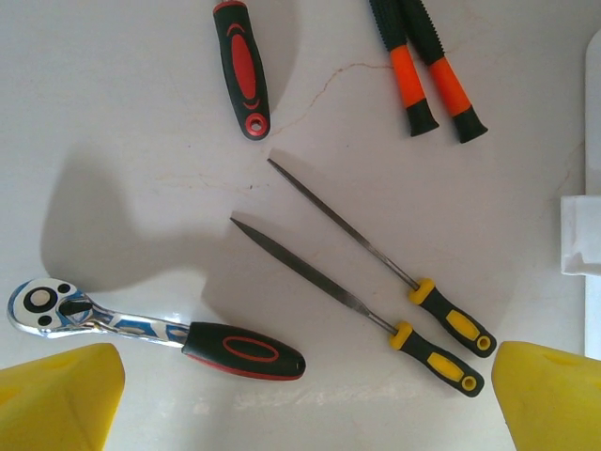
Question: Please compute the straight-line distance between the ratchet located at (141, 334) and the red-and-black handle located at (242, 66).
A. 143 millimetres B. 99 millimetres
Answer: A

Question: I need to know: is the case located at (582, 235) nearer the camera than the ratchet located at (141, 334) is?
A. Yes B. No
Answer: B

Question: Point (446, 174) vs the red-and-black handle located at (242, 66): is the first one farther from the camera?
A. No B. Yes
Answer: B

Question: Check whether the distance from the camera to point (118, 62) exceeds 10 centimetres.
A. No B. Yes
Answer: B

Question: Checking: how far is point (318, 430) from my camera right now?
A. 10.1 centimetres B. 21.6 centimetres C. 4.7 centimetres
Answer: B

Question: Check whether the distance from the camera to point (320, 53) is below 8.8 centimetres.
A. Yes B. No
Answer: B

